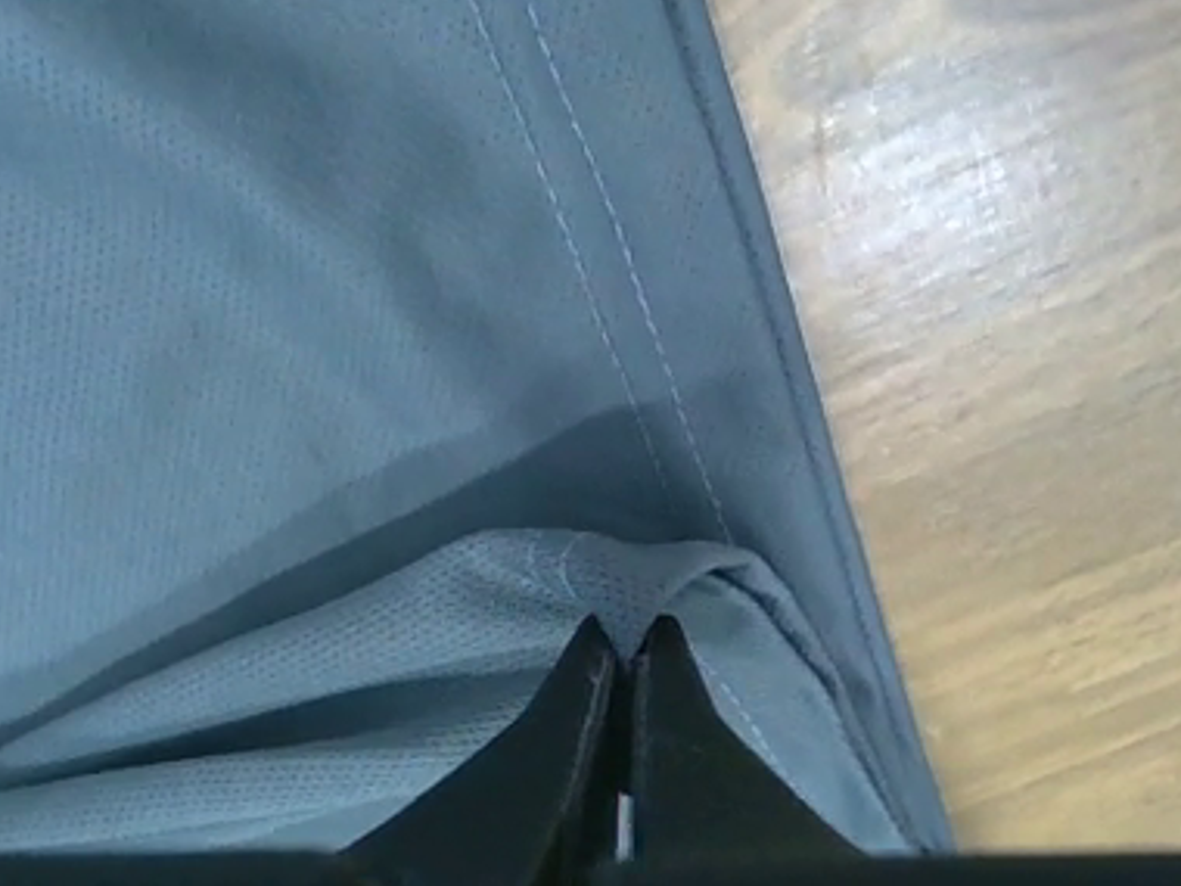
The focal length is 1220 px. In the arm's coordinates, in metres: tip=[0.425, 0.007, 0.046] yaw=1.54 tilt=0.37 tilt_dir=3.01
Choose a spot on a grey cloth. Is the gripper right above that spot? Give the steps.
Grey cloth: at (231, 303)
Going straight down, the gripper lands at: (628, 524)
Offset right in the image ~ -0.051 m
Offset up in the image ~ 0.032 m
Image right, in the arm's axes = (cos(yaw), sin(yaw)) = (cos(1.54), sin(1.54)) = (0.031, 1.000)
Image up, in the arm's axes = (-sin(yaw), cos(yaw)) = (-1.000, 0.031)
Move = offset right * image right + offset up * image up = -0.051 * (0.031, 1.000) + 0.032 * (-1.000, 0.031) = (-0.034, -0.050) m
Goal = tip + move = (0.425, 0.007) + (-0.034, -0.050) = (0.391, -0.043) m
Length of the move = sqrt((-0.034)**2 + (-0.050)**2) = 0.060 m
Lined up (within 0.02 m)? 0.060 >= 0.02, so no
